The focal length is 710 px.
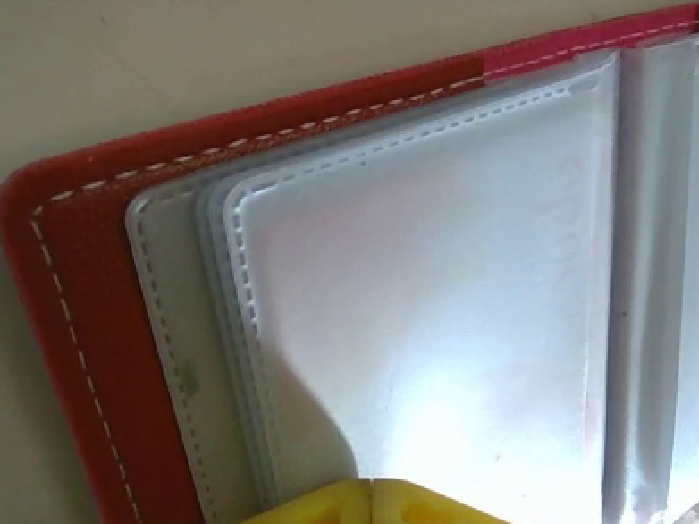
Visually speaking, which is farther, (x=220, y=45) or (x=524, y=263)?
(x=524, y=263)

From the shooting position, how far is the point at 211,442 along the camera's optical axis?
0.265 feet

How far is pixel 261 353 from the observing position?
77mm

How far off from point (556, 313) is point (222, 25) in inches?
2.42

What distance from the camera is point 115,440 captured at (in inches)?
2.96

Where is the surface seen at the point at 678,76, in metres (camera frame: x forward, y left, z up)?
(0.099, -0.047, 0.027)

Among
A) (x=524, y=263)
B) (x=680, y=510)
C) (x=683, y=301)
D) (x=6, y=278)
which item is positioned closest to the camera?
(x=6, y=278)

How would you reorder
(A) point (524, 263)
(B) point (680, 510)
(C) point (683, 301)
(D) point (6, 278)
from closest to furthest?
(D) point (6, 278) → (A) point (524, 263) → (C) point (683, 301) → (B) point (680, 510)

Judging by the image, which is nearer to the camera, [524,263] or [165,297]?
[165,297]

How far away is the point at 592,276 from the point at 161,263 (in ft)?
0.21

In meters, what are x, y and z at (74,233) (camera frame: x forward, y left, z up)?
(0.067, 0.026, 0.003)

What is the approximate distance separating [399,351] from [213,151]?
34 millimetres

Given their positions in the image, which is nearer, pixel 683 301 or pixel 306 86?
pixel 306 86

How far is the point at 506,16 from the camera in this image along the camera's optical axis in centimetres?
9.2

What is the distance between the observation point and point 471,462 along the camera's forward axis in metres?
0.10

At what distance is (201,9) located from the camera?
7.2 cm

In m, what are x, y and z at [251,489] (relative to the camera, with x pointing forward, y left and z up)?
(0.086, 0.012, -0.028)

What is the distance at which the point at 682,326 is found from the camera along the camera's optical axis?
11.9 cm

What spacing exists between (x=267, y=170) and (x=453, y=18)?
0.113ft

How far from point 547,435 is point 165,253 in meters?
0.07

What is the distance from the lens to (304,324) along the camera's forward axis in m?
0.08

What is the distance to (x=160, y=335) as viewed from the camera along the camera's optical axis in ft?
0.24

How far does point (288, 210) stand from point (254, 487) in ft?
0.12
